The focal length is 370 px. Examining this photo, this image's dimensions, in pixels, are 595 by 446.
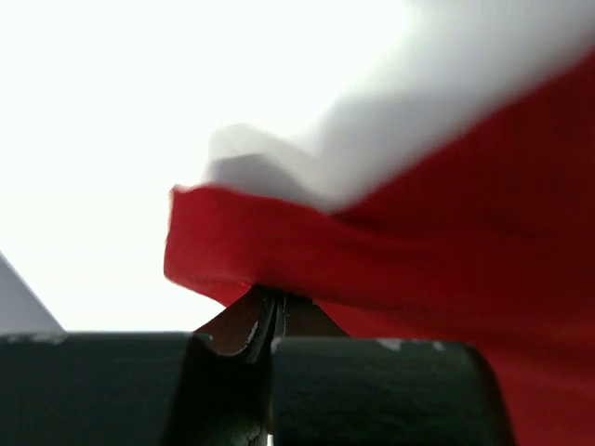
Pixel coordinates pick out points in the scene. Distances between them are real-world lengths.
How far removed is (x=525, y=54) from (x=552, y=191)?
3.9 cm

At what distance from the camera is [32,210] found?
189mm

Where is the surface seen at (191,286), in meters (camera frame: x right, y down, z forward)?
(-0.047, 0.027, 0.162)

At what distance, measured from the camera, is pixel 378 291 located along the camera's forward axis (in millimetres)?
128

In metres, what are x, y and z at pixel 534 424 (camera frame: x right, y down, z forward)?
(0.099, 0.083, 0.150)

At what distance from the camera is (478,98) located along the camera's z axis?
0.091 meters

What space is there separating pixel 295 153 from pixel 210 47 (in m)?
0.040

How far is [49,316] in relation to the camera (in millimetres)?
259

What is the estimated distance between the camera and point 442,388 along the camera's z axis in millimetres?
30

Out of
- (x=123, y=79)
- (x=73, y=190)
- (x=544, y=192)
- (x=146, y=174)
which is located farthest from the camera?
(x=73, y=190)

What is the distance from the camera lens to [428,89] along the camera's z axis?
0.307ft

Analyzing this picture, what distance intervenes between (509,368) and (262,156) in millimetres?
120

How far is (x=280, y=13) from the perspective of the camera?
9.5 cm

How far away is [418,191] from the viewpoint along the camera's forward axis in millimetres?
111

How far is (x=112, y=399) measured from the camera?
0.097 feet

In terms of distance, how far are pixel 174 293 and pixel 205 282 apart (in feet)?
0.151

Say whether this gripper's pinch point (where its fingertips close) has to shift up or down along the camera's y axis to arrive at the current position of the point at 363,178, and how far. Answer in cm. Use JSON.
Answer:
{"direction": "up", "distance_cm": 3.2}

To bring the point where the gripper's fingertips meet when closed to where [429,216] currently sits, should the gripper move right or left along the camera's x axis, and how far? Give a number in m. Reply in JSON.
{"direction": "right", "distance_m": 0.048}

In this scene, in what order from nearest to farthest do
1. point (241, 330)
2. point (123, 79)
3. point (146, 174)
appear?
point (241, 330), point (123, 79), point (146, 174)

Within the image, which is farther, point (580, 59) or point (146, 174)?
point (146, 174)

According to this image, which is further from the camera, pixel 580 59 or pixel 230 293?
pixel 230 293

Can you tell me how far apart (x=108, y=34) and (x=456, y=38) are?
0.342ft

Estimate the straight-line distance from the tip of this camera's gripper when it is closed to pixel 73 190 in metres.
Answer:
0.104

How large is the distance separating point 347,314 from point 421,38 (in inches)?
3.77

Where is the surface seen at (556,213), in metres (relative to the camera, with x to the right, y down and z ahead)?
(0.074, -0.003, 0.103)

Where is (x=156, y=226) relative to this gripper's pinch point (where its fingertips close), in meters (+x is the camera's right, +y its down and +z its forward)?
(-0.056, -0.017, 0.012)

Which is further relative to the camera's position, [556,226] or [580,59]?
[556,226]
